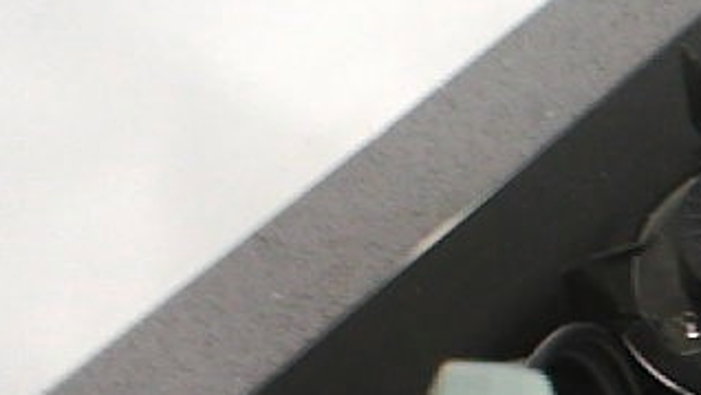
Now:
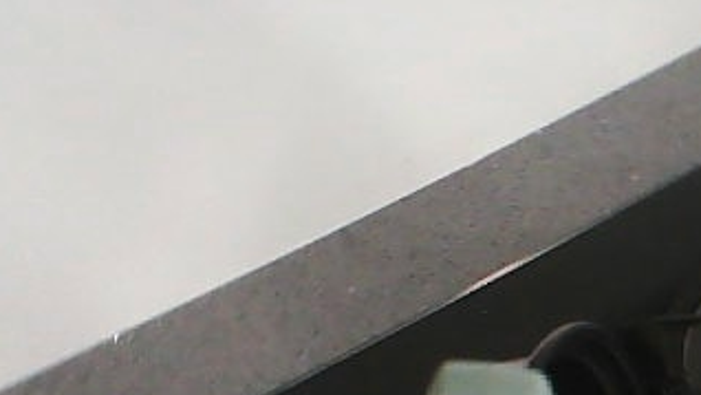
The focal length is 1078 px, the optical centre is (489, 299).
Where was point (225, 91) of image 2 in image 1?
[88, 110]
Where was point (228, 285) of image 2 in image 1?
[145, 318]
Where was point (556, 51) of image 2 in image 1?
[441, 0]
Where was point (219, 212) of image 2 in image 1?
[115, 242]
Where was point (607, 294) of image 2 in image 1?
[543, 242]
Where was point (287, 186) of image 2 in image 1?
[183, 199]
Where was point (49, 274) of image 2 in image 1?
out of view
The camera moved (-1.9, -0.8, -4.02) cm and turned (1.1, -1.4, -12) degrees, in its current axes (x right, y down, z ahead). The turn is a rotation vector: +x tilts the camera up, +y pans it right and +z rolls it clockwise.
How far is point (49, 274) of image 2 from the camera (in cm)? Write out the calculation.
Same point in image 1: out of view, so can't triangulate
Depth ≈ 57.5 cm
